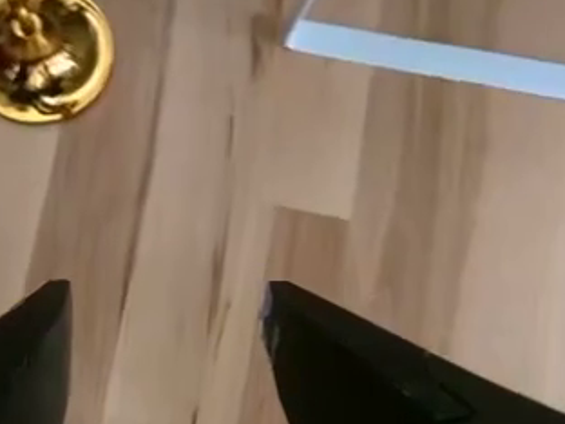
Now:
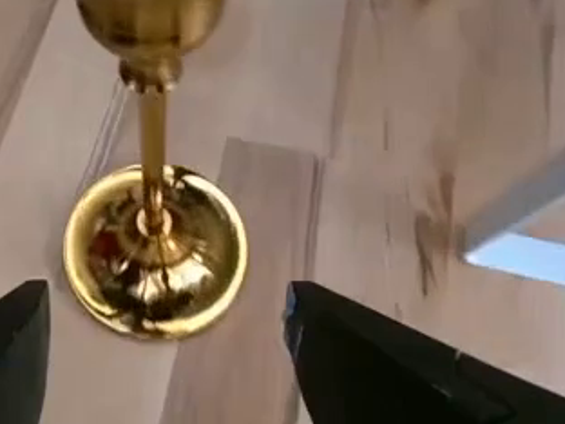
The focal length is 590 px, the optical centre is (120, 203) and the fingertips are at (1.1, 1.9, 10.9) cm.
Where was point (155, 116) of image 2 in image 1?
out of view
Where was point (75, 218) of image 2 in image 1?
out of view
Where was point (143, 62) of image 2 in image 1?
out of view
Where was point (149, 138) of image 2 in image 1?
out of view
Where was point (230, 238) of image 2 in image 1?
[92, 39]
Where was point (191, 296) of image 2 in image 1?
[63, 78]
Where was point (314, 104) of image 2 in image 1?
out of view
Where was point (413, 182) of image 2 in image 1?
out of view
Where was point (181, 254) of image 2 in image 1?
[53, 49]
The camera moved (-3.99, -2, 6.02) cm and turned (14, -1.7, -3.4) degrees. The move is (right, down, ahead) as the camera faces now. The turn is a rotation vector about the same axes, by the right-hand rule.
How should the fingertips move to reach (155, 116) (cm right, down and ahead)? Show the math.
Same point in image 1: out of view, so can't triangulate
Estimated depth ≈ 13.0 cm
Right of the camera = (x - centre x) * depth / focal length = (155 - 120) * 13.0 / 590 = 0.8 cm
Down from the camera = (y - centre y) * depth / focal length = (116 - 203) * 13.0 / 590 = -1.9 cm
Offset = (right, down, depth) - fingertips = (0.8, -1.9, 13.0) - (1.1, 1.9, 10.9) = (-0.3, -3.8, 2.1) cm
Between the fingers? no
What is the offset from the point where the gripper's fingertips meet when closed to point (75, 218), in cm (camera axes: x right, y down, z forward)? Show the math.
Same point in image 1: out of view, so can't triangulate
Estimated depth ≈ 21.8 cm
Right of the camera = (x - centre x) * depth / focal length = (75 - 120) * 21.8 / 590 = -1.7 cm
Down from the camera = (y - centre y) * depth / focal length = (218 - 203) * 21.8 / 590 = 0.6 cm
Offset = (right, down, depth) - fingertips = (-1.7, 0.6, 21.8) - (1.1, 1.9, 10.9) = (-2.8, -1.3, 10.9) cm
Between the fingers? no
